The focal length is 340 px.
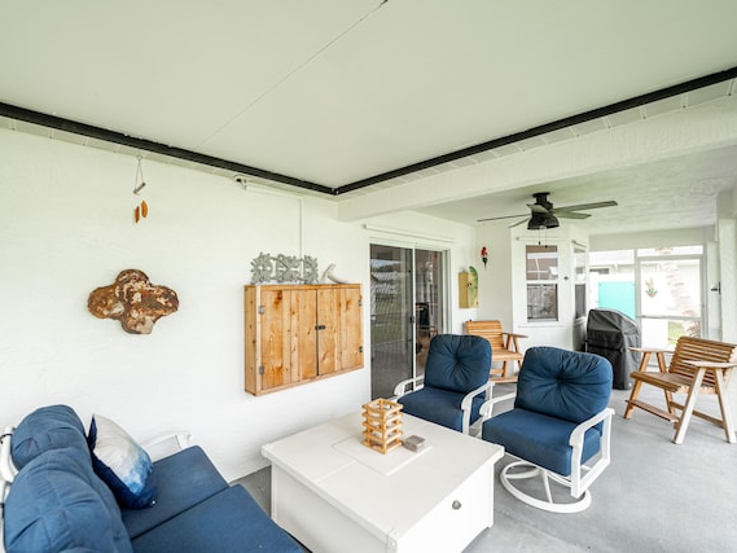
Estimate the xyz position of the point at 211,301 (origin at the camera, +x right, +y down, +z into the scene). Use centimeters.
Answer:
(-123, 19, 262)

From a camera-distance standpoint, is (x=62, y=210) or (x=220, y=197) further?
(x=220, y=197)

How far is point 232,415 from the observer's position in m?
2.70

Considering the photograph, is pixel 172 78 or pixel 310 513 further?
pixel 310 513

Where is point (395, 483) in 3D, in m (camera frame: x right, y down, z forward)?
(0.14, 1.10, 1.81)

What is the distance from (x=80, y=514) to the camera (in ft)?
2.95

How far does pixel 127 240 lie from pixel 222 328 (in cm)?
91

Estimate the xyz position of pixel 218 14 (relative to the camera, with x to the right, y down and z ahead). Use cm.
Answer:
(-50, -87, 112)

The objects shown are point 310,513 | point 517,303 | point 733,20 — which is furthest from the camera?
point 517,303

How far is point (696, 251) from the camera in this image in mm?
6227

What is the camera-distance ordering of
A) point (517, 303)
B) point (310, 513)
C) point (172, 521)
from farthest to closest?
point (517, 303) → point (310, 513) → point (172, 521)

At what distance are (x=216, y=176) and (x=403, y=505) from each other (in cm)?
255

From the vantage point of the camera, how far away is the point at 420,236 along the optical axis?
453 centimetres

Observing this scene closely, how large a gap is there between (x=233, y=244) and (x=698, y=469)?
4215mm

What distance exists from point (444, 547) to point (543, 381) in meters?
1.56

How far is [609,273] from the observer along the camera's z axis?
7.21m

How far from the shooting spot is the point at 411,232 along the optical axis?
4354mm

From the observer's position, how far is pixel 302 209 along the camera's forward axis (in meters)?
3.24

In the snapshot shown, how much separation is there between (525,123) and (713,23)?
806 mm

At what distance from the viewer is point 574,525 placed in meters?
2.20

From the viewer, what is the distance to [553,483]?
2.67m

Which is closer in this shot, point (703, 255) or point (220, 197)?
point (220, 197)

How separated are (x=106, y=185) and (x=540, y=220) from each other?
4.00 m
